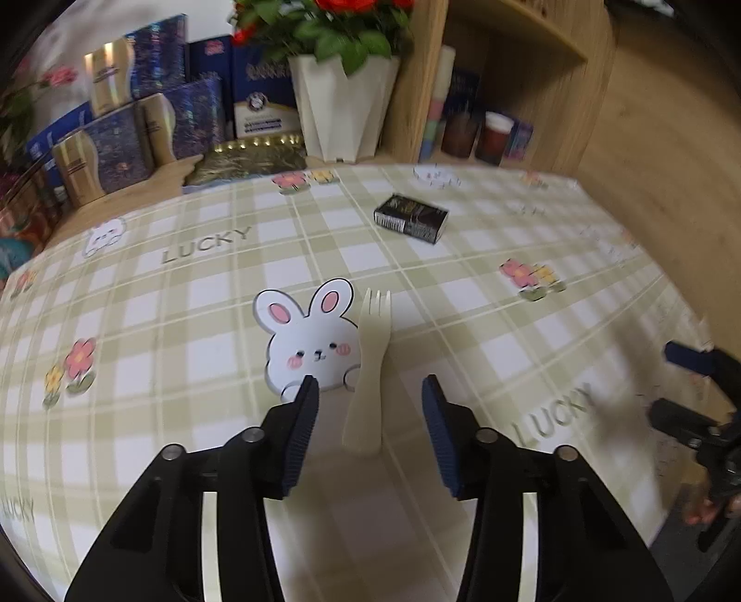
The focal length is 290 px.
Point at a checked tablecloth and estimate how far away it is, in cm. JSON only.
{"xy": [194, 324], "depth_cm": 17.6}
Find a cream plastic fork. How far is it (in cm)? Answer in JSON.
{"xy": [370, 365], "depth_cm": 17.3}
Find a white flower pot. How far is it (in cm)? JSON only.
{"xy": [340, 107], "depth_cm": 33.7}
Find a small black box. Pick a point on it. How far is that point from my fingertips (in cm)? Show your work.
Where the fingertips would meet: at (367, 382), depth ≈ 13.1 cm
Small black box: at (411, 217), depth ≈ 25.4 cm
Forward = object depth - fingertip depth = 25.4 - 13.1 = 12.3 cm
Right of the fingertips ≈ 4.1 cm
Down from the fingertips ≈ -11.9 cm
Distance = sqrt(forward^2 + right^2 + down^2) = sqrt(12.3^2 + 4.1^2 + (-11.9)^2) = 17.6 cm
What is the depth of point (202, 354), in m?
0.163
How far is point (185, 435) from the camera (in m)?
0.128
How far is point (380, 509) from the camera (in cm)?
11.9
